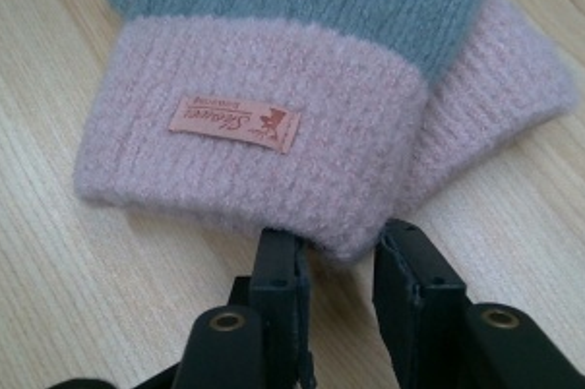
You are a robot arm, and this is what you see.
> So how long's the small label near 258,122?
approx. 3.1 cm
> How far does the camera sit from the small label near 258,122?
approx. 10.6 cm
